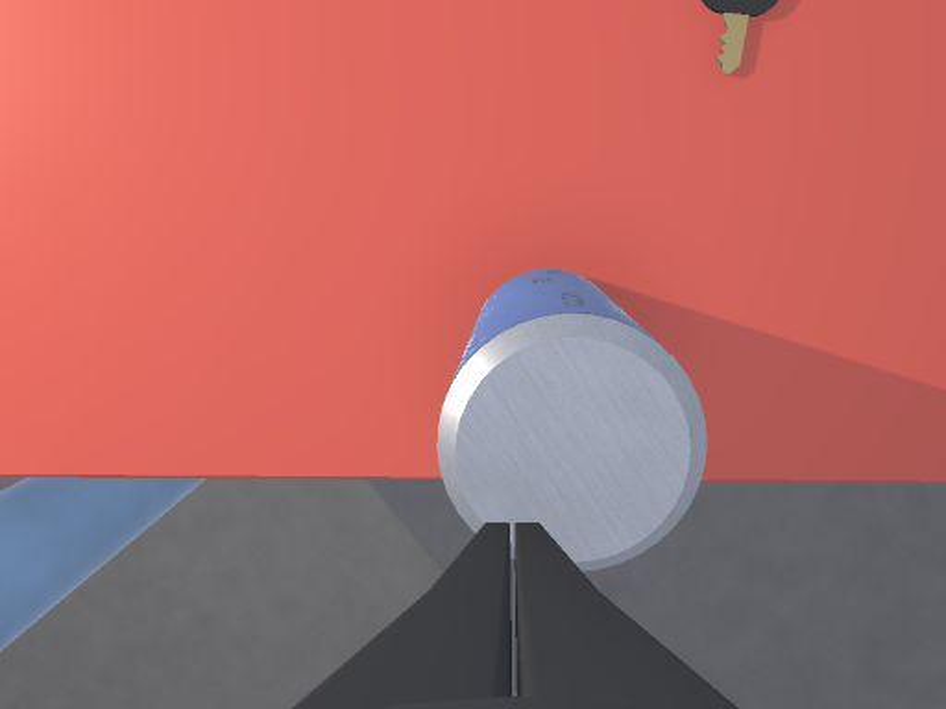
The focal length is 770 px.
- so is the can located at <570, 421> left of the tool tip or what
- No.
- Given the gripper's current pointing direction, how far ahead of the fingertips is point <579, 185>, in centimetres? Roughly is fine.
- Roughly 14 centimetres ahead of the tips.
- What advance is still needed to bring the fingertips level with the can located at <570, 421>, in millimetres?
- Something like 6 millimetres.
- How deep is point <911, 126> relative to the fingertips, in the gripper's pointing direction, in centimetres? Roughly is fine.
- 14 centimetres ahead.
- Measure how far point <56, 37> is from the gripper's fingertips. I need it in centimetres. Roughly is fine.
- It measures 25 centimetres.
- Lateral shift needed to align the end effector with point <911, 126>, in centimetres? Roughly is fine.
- Close to 13 centimetres right.
